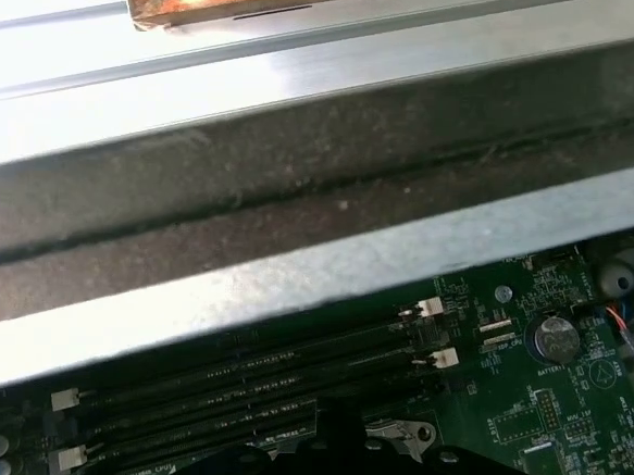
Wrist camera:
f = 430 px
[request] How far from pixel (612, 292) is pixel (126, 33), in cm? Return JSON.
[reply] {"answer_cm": 28.3}
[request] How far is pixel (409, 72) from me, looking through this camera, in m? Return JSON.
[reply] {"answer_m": 0.237}
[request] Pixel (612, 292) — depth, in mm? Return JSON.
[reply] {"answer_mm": 208}
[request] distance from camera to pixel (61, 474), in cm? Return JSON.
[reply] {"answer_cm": 14.6}
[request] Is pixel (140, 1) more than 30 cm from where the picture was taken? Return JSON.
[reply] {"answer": false}
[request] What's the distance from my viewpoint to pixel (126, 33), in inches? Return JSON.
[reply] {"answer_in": 9.1}
